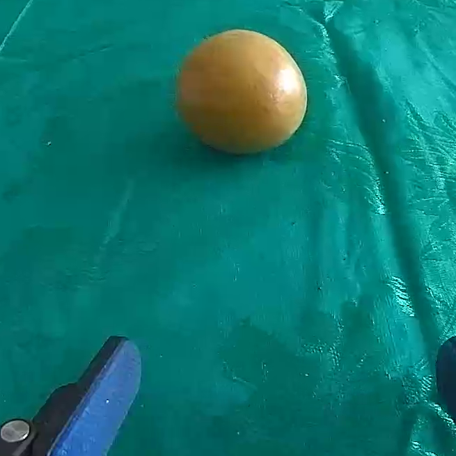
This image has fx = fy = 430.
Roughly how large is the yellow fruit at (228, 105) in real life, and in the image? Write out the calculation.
Physical size ≈ 4.7 cm
Opposite edges: (197, 137), (285, 49)
Size in the image = √((285 − 197)² + (137 − 49)²) = 124 px
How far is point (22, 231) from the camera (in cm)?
16.0
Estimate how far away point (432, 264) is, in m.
0.140
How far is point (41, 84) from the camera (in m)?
0.222
